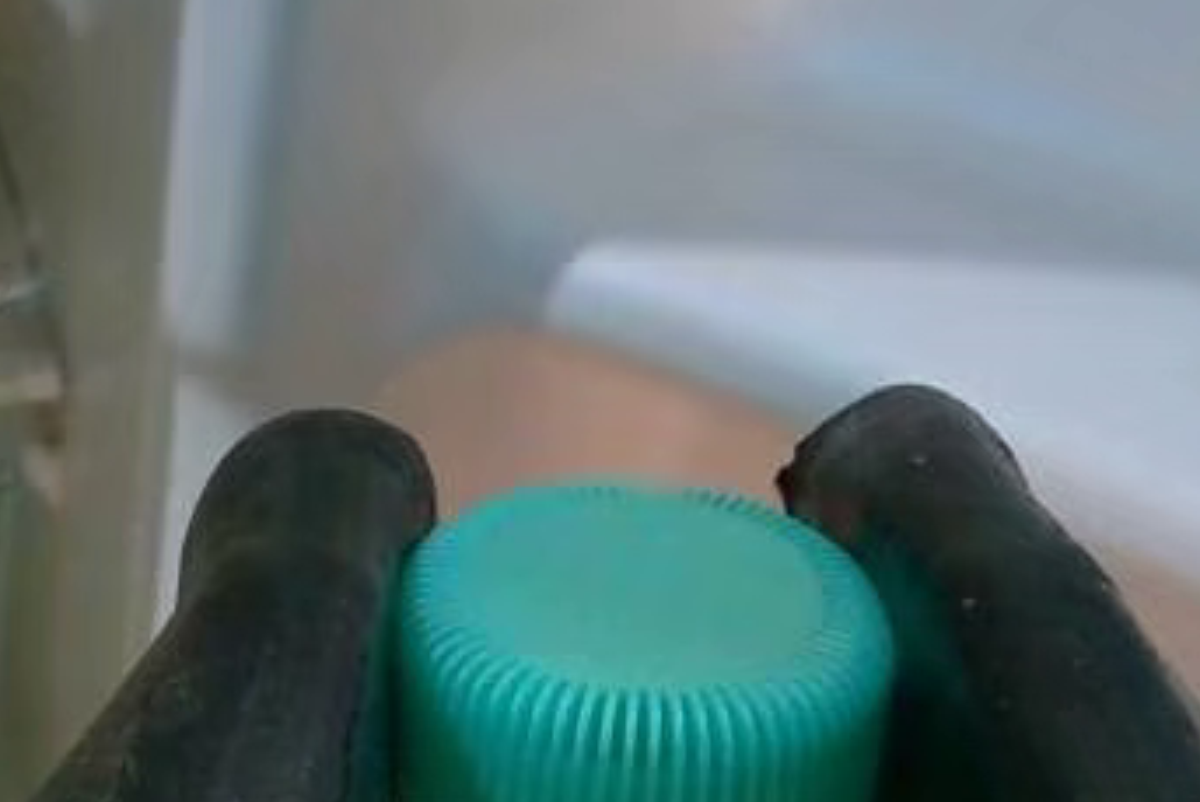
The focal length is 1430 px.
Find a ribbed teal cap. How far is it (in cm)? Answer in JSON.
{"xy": [641, 674], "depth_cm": 7.3}
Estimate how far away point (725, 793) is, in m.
0.071
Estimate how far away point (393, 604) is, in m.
0.080
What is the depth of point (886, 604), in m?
0.081
